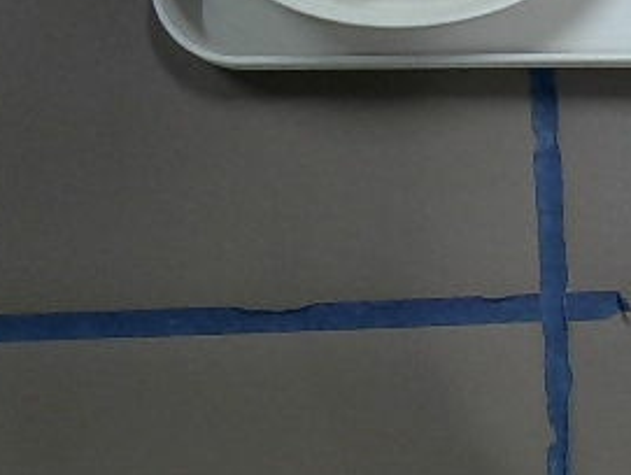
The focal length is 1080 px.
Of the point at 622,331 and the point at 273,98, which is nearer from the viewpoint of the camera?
the point at 622,331

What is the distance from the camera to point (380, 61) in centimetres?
38.7

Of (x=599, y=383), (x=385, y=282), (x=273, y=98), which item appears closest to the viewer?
(x=599, y=383)

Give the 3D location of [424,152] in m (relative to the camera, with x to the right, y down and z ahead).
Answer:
(0.039, -0.031, 0.389)

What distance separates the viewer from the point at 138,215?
15.95 inches

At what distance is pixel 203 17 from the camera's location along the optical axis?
41.6 cm

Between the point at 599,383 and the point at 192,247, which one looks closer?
the point at 599,383

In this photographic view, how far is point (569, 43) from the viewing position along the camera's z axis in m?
0.385

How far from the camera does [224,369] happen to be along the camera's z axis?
1.265ft

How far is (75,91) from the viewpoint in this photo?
42.1 cm

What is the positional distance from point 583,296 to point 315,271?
9.5cm

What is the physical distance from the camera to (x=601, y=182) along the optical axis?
1.226 feet

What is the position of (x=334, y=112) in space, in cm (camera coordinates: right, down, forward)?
(0.7, -4.5, 40.0)

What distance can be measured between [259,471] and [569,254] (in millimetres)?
131

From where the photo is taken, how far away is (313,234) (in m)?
0.390

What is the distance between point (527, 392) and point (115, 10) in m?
0.210

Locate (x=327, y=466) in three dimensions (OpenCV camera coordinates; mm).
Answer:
(4, 79, 370)

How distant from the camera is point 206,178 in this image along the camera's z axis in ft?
1.324

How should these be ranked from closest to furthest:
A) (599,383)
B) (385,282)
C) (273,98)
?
(599,383)
(385,282)
(273,98)

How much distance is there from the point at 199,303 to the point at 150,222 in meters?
0.036

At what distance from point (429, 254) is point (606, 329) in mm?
68

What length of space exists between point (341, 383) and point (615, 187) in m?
0.119
